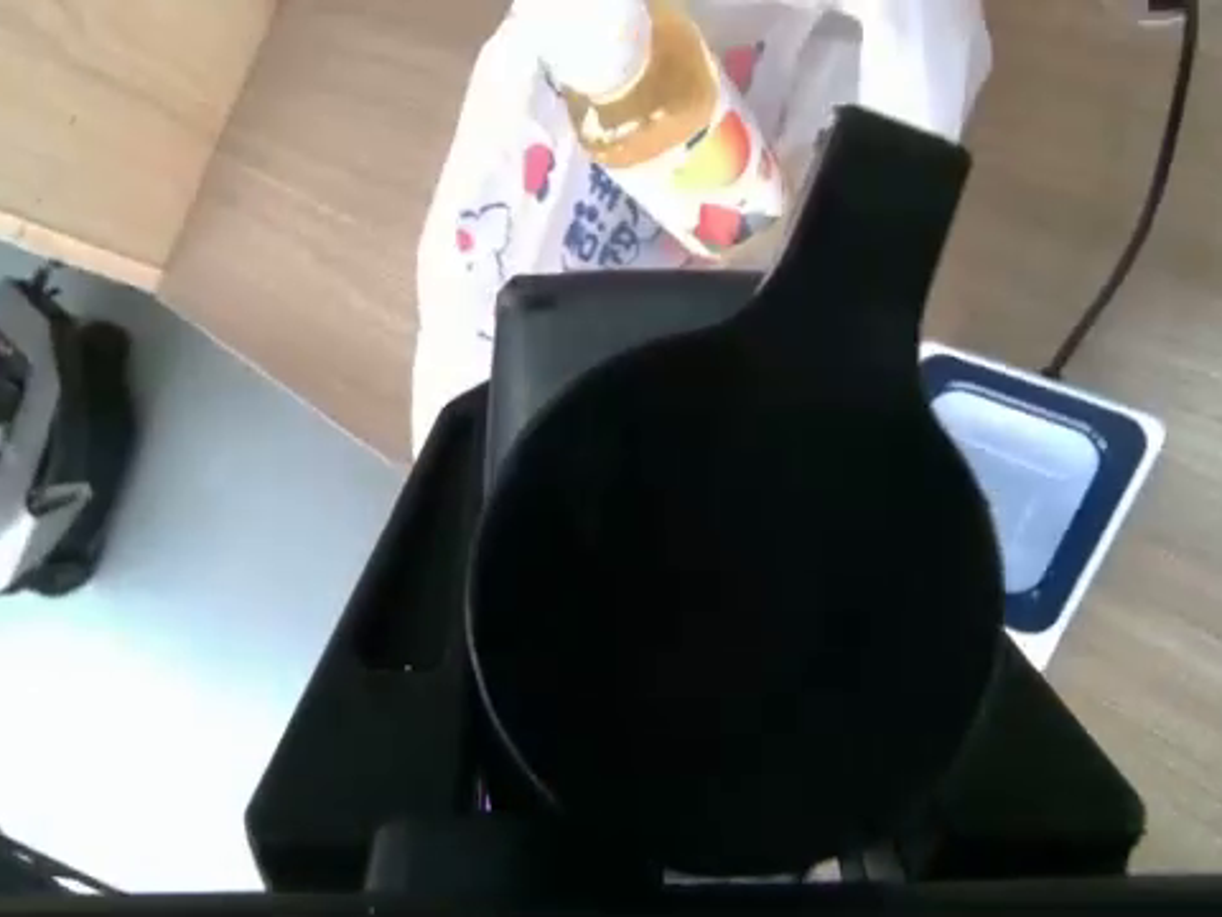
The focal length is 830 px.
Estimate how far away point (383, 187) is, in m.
0.587
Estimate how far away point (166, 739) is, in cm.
174.1
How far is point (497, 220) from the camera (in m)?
0.413
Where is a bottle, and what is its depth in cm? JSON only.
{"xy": [663, 118], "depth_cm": 33.7}
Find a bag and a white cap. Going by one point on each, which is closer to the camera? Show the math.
Bag: at (533, 215), depth ≈ 42.4 cm
White cap: at (589, 59), depth ≈ 31.2 cm
Comparison: 31.2 < 42.4
Answer: white cap
